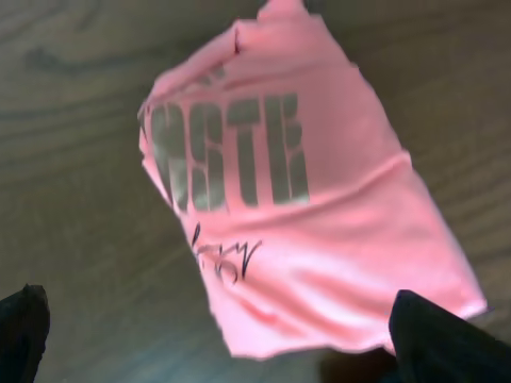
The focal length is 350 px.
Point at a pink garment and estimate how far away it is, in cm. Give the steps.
Position in the image: (278, 165)
Edges: (215, 39), (369, 348)
Size in the image = √((369 - 215)² + (348 - 39)²) = 345 px
Real size ≈ 19.3 cm
Distance = focal length × real size / size in the image = 350 × 19.3 / 345 = 19.6 cm
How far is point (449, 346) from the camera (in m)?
0.07
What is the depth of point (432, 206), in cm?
18.5
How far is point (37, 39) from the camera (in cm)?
25.2
